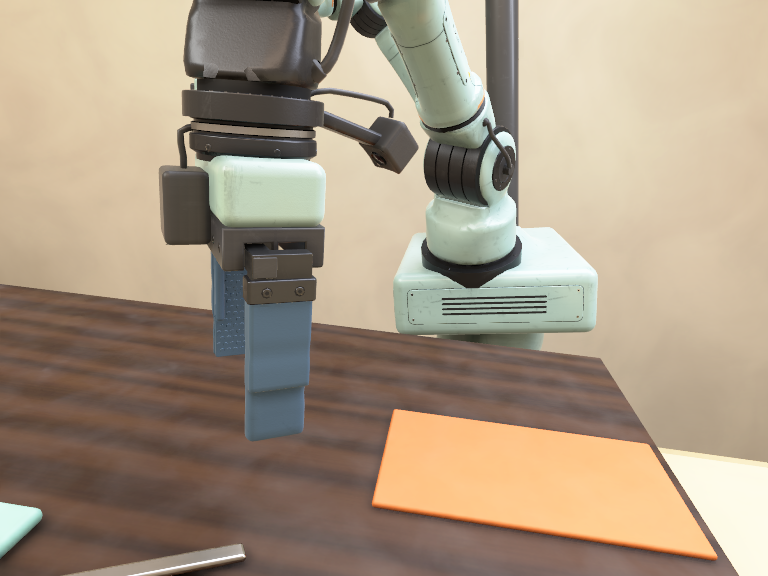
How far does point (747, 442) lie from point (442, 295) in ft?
5.12

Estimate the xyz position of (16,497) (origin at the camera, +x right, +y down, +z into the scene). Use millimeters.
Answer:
(-233, 133, 344)

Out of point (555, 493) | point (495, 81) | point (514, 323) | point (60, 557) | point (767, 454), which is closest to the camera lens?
point (60, 557)

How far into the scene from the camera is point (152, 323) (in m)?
0.64

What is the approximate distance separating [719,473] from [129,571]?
0.52m

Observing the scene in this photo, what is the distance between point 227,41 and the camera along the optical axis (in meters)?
0.25

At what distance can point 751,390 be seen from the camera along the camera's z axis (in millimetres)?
1735

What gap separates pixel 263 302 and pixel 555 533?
24.7cm

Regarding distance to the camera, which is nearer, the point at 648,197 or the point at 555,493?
the point at 555,493

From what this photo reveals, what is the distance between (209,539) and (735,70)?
5.783 feet

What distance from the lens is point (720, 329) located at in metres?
1.70

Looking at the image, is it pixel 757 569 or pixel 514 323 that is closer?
pixel 757 569

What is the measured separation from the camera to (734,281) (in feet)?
5.42

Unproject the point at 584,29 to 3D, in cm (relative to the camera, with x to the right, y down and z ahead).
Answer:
(56.2, -72.5, 151.9)

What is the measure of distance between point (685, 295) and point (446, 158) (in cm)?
129.5

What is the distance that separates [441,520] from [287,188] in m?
0.24

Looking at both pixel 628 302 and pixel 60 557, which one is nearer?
pixel 60 557

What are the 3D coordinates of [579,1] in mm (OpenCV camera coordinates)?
(542, -795, 1502)

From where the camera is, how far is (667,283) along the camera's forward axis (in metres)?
1.68

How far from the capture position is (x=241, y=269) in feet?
0.82

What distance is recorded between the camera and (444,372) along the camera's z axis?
576 millimetres

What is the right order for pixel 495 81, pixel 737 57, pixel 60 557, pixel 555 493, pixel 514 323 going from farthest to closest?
pixel 737 57, pixel 495 81, pixel 514 323, pixel 555 493, pixel 60 557

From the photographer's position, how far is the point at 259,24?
0.25 m
